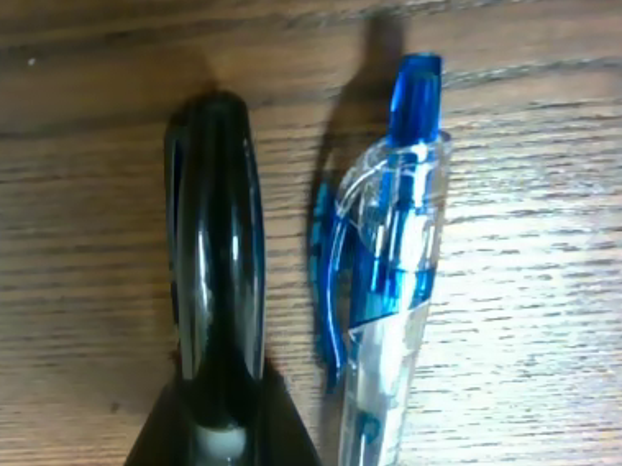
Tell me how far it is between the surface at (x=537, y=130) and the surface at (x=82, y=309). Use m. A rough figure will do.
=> 0.08m
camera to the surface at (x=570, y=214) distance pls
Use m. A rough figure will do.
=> 0.09m
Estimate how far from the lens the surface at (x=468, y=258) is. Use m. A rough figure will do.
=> 0.09m
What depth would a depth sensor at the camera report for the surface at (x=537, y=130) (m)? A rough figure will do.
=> 0.08m
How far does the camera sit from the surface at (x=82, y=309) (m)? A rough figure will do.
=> 0.09m
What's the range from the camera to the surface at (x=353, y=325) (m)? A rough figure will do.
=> 0.09m
